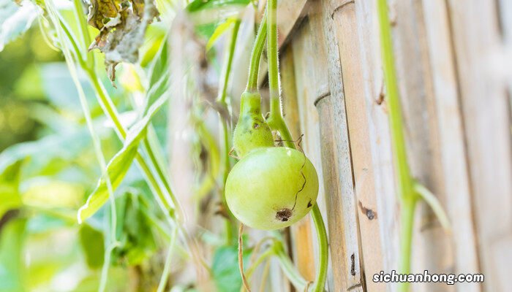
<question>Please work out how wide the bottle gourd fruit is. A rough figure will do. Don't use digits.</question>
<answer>three inches</answer>
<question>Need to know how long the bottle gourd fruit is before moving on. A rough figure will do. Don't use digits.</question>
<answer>five inches</answer>
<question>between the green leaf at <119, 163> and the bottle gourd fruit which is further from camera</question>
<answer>the green leaf</answer>
